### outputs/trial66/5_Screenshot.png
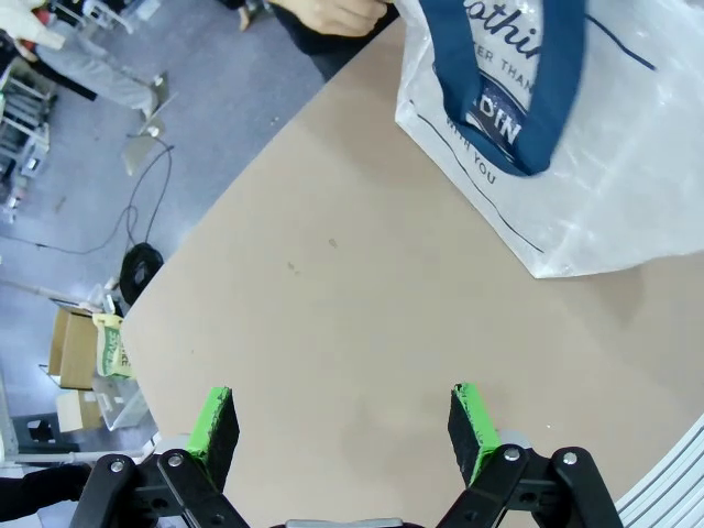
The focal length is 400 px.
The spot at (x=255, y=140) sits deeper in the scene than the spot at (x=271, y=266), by 1.30 m.
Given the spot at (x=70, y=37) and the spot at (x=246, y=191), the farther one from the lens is the spot at (x=70, y=37).
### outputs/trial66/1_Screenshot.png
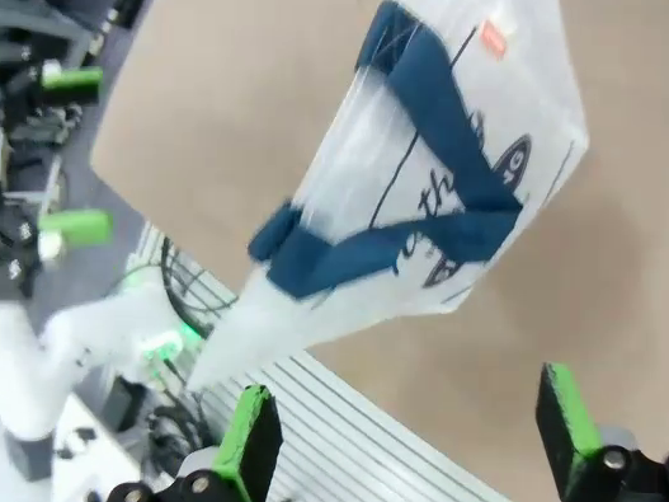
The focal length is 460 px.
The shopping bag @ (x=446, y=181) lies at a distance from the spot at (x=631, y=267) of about 0.26 m.
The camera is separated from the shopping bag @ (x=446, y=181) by 0.31 m.
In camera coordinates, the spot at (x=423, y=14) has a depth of 0.23 m.
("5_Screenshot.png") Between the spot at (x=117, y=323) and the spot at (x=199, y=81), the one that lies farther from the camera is the spot at (x=199, y=81).
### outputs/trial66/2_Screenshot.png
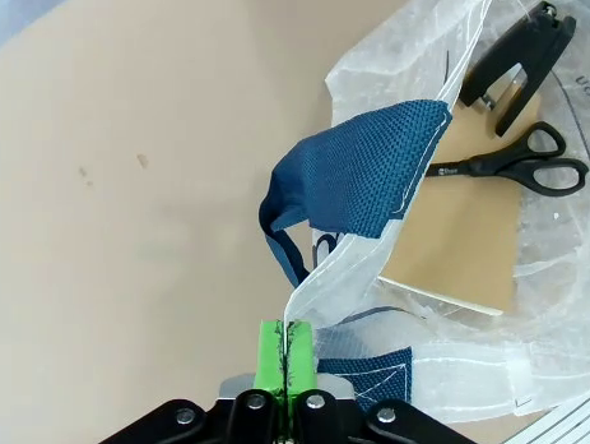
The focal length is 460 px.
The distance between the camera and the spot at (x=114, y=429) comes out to 0.40 m.
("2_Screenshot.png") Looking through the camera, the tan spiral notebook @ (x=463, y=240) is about 0.34 m away.
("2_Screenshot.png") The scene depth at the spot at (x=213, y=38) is 0.39 m.
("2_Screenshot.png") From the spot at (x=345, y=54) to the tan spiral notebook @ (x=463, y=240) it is 0.18 m.
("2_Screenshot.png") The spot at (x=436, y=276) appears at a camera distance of 0.33 m.
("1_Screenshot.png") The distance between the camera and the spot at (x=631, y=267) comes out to 0.41 m.
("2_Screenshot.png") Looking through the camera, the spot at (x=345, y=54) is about 0.38 m away.
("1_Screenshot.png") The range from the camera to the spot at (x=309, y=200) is 0.24 m.
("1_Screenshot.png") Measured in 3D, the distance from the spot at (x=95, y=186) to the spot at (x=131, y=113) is 1.53 m.
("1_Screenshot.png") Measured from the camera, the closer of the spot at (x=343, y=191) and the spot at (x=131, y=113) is the spot at (x=343, y=191).
